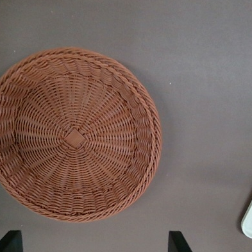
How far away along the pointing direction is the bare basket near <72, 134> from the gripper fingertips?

Roughly 29.3cm ahead of the tips.

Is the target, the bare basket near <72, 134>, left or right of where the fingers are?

My answer: left.

